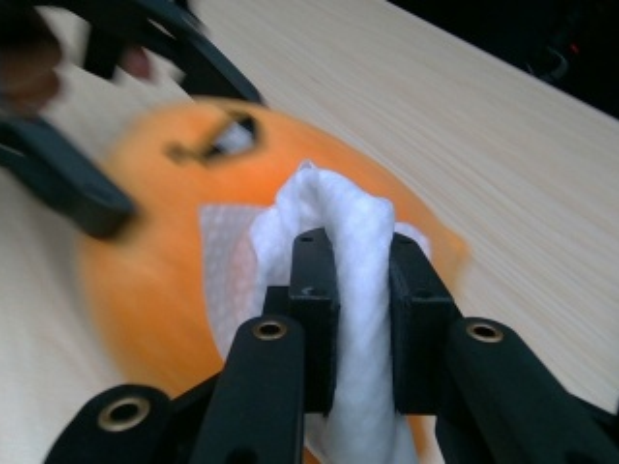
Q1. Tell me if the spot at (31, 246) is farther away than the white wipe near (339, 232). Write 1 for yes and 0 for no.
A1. 1

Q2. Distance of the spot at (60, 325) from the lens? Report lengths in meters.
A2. ~0.190 meters

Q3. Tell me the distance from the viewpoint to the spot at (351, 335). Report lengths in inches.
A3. ~3.1 inches

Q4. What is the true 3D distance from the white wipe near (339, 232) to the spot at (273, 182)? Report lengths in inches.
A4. ~1.5 inches

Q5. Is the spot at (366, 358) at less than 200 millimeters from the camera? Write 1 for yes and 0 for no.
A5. 1

